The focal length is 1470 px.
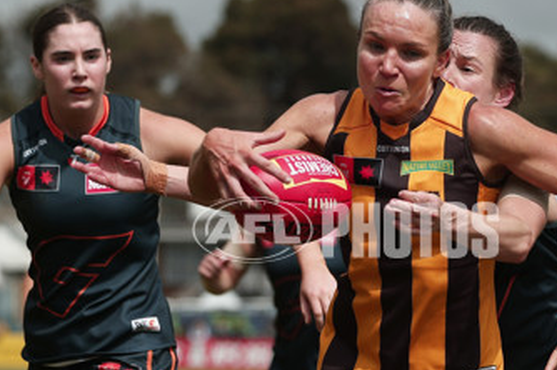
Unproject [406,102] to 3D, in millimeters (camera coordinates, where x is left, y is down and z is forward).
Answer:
(-439, -284, 5066)

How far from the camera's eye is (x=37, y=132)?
6.55 meters

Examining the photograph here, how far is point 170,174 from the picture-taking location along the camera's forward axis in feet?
19.2

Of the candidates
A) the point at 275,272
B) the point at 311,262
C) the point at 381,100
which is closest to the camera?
the point at 381,100

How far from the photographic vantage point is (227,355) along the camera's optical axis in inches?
1953

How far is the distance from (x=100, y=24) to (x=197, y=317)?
5168 cm

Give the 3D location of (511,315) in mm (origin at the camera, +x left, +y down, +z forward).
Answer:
(-881, 496, 5542)

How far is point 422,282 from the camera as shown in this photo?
5080 mm

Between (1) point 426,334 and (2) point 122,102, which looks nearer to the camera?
(1) point 426,334

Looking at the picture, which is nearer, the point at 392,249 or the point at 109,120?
the point at 392,249

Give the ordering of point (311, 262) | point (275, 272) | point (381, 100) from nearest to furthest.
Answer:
point (381, 100)
point (311, 262)
point (275, 272)

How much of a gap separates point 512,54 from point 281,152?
1.26m

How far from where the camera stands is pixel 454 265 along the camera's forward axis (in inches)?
200

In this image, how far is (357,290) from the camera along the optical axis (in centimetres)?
521

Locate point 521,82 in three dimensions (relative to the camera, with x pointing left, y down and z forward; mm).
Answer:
(-979, -414, 5925)

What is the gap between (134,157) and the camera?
574 cm

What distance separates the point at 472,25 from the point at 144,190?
57.1 inches

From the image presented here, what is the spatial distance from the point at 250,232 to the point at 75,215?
144 cm

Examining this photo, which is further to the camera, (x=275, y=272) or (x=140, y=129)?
(x=275, y=272)

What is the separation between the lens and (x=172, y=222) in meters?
75.3

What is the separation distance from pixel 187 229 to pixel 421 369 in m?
67.3

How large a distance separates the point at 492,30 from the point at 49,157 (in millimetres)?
2022

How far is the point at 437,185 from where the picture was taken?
5.07 meters
